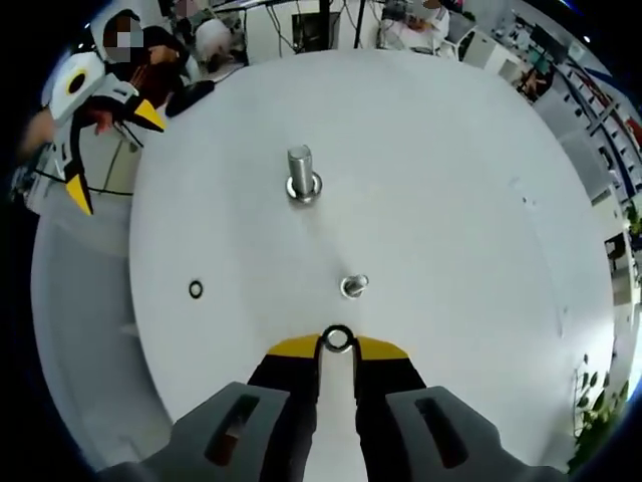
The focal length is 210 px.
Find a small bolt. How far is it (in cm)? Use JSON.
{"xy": [353, 285], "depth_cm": 19.1}
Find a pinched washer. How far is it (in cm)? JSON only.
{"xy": [337, 338], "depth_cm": 12.4}
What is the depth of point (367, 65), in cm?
31.4
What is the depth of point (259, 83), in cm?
28.6
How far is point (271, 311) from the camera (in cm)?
18.3
